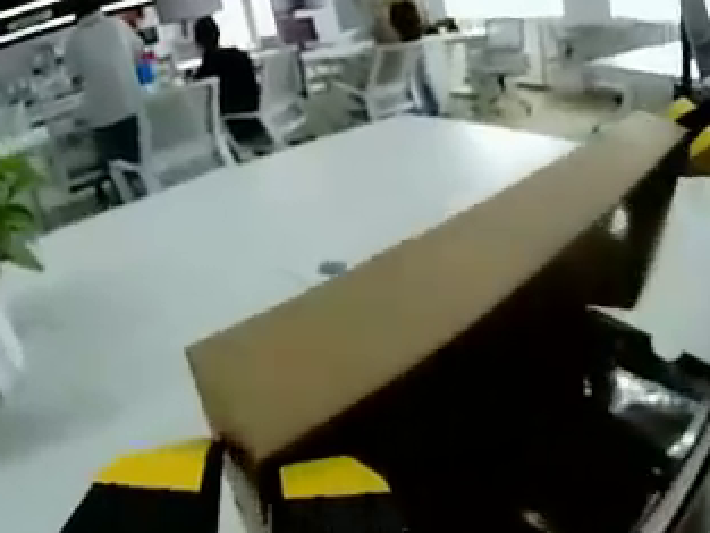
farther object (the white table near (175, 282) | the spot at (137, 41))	the spot at (137, 41)
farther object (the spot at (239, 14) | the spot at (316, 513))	the spot at (239, 14)
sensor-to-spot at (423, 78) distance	3.23 m
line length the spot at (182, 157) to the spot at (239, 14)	4.09 m
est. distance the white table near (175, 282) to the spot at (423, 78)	3.00 m
